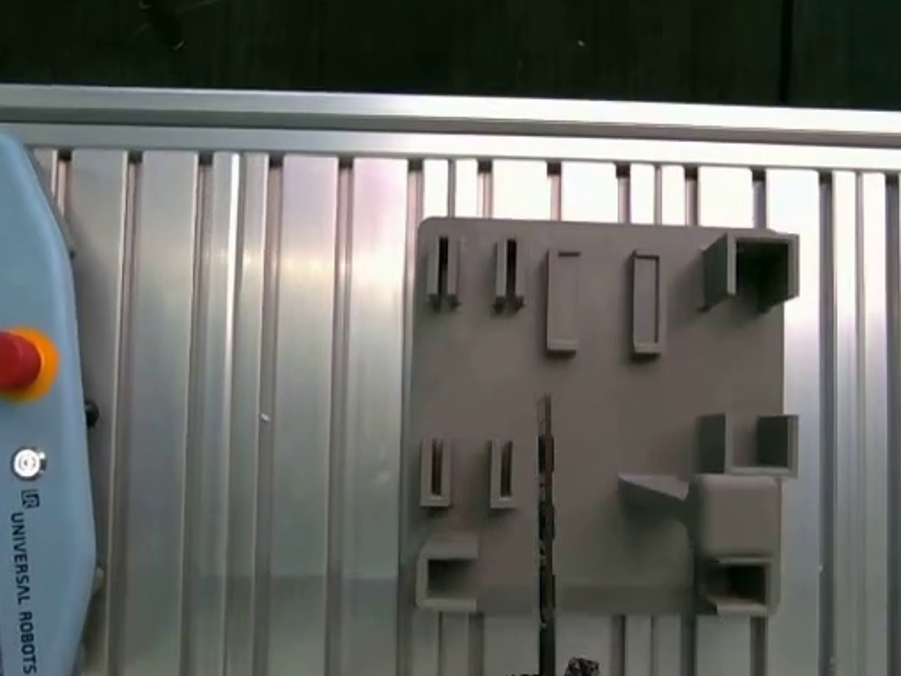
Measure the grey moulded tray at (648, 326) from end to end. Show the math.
True span: about 21.4 cm
Edges: (599, 611), (603, 225)
Span in pixels = sqrt((603 - 599)^2 + (611 - 225)^2) = 386 px
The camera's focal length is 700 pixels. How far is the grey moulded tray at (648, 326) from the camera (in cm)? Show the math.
Depth = focal length * true span / span in pixels = 700 * 21.4 / 386 = 38.8 cm
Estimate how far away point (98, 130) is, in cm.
39.1
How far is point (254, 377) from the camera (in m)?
0.389
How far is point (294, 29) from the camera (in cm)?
120.7
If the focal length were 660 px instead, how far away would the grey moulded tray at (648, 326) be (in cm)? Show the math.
Depth = focal length * true span / span in pixels = 660 * 21.4 / 386 = 36.6 cm
